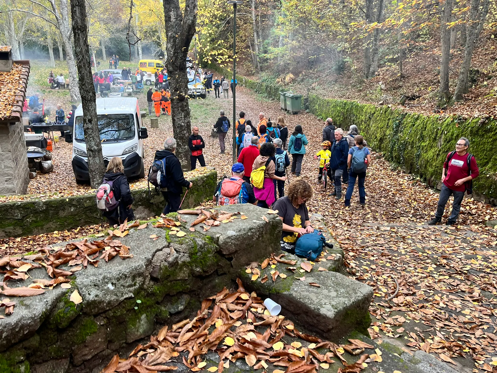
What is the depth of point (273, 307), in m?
3.709
